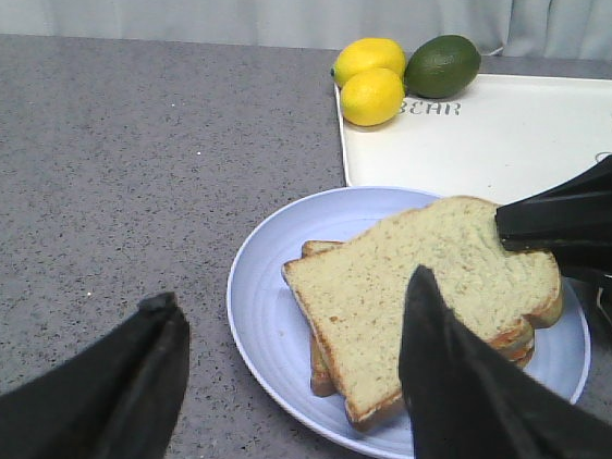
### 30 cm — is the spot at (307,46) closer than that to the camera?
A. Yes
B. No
B.

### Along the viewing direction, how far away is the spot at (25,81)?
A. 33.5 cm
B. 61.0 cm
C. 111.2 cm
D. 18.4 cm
B.

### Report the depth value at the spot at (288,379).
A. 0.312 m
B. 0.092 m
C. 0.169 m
A.

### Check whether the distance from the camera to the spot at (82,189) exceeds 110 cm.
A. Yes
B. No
B.

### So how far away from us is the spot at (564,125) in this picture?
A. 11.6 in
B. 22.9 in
B.

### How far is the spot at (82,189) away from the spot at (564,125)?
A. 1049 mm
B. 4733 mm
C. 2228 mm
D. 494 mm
D.

